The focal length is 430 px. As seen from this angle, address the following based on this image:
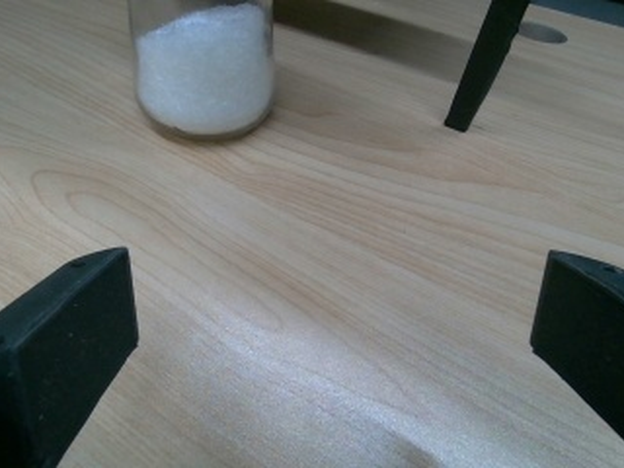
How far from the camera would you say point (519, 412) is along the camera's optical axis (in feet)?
0.38

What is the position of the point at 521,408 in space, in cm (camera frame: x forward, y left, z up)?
(11.8, -5.7, -4.8)

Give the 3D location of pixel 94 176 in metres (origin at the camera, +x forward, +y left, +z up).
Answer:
(0.158, 0.083, 0.022)

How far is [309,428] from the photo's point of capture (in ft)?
0.35

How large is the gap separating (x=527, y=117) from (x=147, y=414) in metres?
0.23

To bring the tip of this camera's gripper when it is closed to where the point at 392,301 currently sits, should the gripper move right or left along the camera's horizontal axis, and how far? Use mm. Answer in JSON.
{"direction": "right", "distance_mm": 21}

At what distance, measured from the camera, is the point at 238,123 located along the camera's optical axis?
0.17 metres

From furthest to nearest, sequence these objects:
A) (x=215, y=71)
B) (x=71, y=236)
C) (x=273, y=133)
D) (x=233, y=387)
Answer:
(x=273, y=133) → (x=215, y=71) → (x=71, y=236) → (x=233, y=387)

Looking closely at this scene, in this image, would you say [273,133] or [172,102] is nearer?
[172,102]

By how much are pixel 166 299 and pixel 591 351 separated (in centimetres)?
10.5

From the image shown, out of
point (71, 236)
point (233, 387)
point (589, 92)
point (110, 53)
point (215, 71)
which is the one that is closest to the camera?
point (233, 387)

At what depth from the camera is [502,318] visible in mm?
138

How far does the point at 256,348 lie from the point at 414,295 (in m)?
0.06

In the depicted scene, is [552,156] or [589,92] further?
[589,92]

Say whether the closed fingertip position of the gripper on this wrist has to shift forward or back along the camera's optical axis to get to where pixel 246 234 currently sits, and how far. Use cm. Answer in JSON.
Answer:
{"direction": "forward", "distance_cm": 3.5}

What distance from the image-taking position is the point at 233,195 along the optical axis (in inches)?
6.33

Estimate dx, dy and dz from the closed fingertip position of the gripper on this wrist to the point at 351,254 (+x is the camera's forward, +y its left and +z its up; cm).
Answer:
(3.6, -0.9, -0.1)

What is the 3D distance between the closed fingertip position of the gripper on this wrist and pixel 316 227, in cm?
4.4

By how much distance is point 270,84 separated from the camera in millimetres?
182

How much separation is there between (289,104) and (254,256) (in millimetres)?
102

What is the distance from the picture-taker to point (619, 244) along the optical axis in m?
0.17

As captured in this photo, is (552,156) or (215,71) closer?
(215,71)

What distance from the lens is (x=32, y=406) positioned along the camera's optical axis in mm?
55

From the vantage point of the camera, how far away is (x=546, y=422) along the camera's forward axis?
0.381 ft

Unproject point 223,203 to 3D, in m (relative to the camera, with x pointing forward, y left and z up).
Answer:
(0.157, 0.033, 0.011)

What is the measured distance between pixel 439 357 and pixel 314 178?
8.5 cm

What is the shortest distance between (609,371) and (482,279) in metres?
0.08
